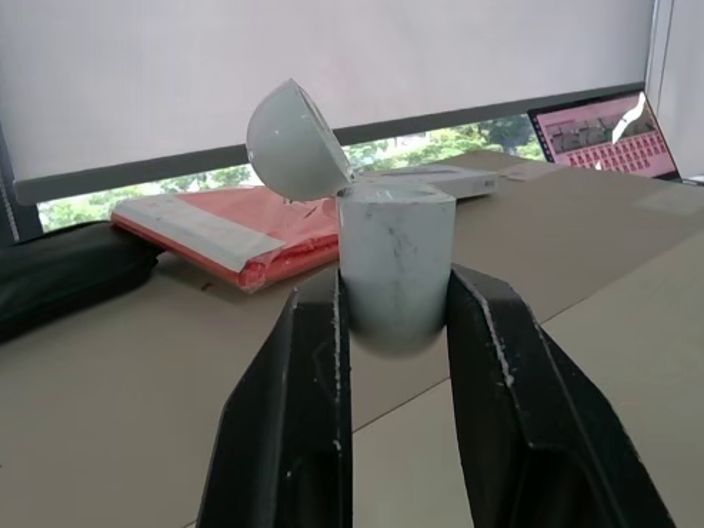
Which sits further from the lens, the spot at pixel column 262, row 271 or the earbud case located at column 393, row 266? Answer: spot at pixel column 262, row 271
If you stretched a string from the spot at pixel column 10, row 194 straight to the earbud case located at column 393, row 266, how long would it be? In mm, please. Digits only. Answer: 668
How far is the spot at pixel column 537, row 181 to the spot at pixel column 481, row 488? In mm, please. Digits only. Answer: 678
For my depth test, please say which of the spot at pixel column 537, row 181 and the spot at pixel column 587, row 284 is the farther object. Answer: spot at pixel column 537, row 181
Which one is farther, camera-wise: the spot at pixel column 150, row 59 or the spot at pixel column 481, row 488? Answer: spot at pixel column 150, row 59
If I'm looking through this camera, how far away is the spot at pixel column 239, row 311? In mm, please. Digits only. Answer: 402
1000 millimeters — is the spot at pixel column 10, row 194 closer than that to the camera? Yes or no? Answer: yes
